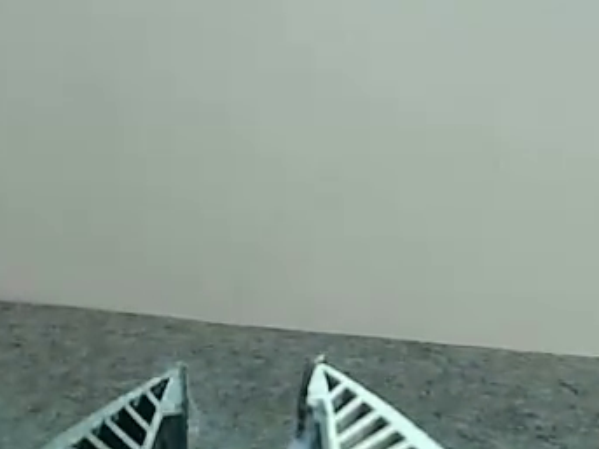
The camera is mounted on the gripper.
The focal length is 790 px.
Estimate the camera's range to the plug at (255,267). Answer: I'd need a view that shows the plug, and this one doesn't.
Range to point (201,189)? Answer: Close to 374 mm.
